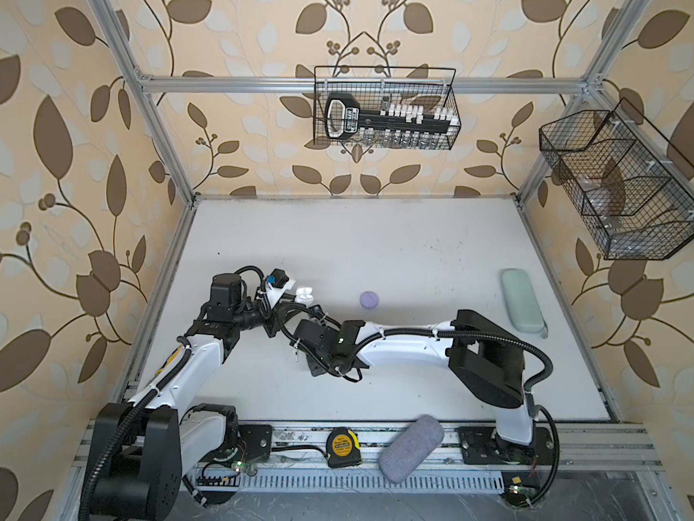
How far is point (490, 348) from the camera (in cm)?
51.3
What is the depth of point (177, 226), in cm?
121.4
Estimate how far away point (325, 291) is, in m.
1.019
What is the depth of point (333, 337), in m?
0.681
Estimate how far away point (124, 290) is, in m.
0.917
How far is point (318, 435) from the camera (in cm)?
76.7
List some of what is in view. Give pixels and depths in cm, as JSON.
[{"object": "grey fabric glasses case", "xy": [413, 447], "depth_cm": 71.5}, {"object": "yellow black tape measure", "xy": [343, 446], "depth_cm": 72.4}, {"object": "aluminium frame", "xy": [210, 446], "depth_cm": 60.4}]
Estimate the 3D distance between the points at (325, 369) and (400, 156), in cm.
73.6
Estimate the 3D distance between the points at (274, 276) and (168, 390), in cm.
29.2
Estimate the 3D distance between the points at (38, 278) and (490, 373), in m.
0.789
